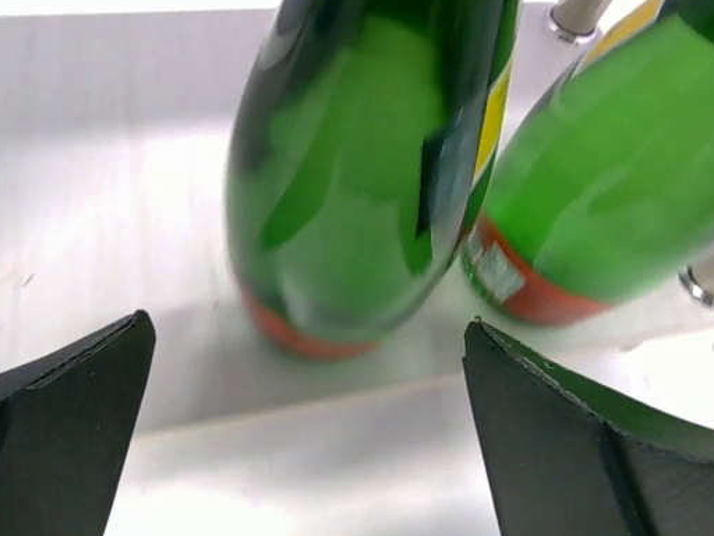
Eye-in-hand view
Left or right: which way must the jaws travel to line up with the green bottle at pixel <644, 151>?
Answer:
Right
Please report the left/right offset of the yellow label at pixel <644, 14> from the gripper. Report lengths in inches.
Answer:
Right by 3.3 in
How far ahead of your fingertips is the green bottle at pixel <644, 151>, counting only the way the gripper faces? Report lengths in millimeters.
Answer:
29 mm
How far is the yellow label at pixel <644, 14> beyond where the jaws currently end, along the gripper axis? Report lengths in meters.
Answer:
0.055 m
